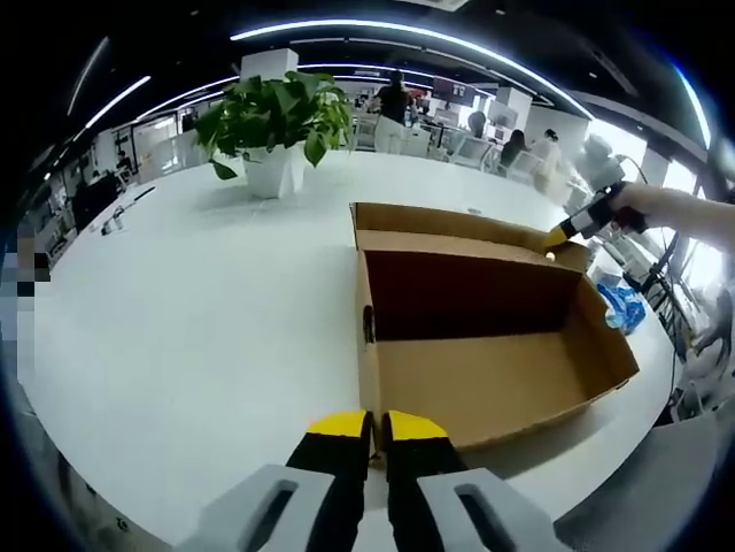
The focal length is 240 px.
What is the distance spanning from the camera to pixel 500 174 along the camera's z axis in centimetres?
253.3

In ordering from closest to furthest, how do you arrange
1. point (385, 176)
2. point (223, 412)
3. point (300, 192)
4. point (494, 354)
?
point (223, 412), point (494, 354), point (300, 192), point (385, 176)

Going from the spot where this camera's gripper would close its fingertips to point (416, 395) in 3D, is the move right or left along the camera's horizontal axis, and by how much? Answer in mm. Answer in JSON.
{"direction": "right", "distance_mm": 35}

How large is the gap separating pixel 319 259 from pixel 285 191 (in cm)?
27.0

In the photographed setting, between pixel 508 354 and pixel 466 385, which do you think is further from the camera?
pixel 508 354

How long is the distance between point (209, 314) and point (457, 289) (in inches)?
11.14

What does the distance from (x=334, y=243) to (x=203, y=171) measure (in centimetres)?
81.6

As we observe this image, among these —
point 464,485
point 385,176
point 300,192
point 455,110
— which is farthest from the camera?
point 455,110

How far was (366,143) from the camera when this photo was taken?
2514 mm

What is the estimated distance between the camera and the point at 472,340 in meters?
0.244

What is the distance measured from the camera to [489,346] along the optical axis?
24.1 centimetres

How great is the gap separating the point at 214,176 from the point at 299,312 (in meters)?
0.745

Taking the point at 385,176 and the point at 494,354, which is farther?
the point at 385,176

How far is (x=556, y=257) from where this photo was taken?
0.296 m

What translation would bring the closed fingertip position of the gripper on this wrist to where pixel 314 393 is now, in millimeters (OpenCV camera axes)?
(-56, 33, 76)

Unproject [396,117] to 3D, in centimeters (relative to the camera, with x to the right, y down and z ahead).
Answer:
(19.1, -197.5, 207.8)

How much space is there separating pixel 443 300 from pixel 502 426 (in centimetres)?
13.3

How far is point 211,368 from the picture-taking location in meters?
0.196

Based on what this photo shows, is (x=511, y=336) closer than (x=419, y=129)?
Yes

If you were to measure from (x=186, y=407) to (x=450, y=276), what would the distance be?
285 mm

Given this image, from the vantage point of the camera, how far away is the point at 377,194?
53.4cm

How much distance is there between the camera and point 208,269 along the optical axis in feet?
0.966

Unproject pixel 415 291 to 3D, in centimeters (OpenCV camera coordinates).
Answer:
(3.3, -0.8, 22.1)

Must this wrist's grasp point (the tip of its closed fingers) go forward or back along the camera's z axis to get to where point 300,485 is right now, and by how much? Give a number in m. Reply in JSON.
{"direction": "back", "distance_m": 0.073}

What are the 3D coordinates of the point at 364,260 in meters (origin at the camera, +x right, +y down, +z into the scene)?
(-0.011, -0.030, 0.179)

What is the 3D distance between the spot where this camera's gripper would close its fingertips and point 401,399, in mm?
80

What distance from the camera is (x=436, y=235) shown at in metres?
0.343
